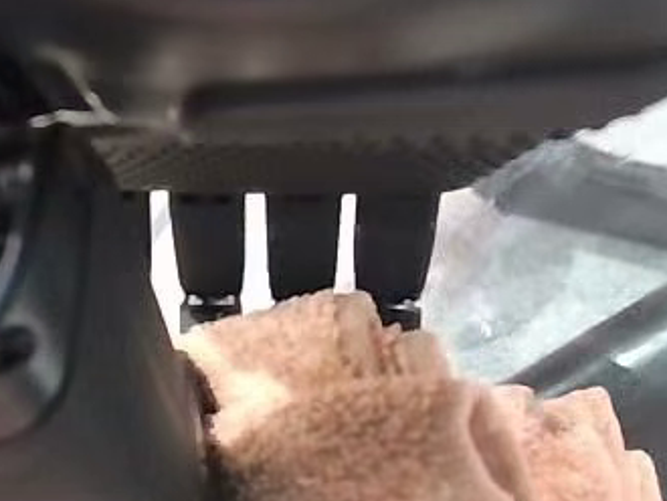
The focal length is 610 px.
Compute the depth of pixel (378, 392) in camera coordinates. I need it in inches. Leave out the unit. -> 3.4
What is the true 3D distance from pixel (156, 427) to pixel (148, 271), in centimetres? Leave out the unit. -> 2.0
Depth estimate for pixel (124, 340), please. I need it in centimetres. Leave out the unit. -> 6.6
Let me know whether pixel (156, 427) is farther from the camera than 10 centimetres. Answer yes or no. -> No
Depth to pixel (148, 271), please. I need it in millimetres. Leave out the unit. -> 75
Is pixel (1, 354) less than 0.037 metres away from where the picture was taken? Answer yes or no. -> No
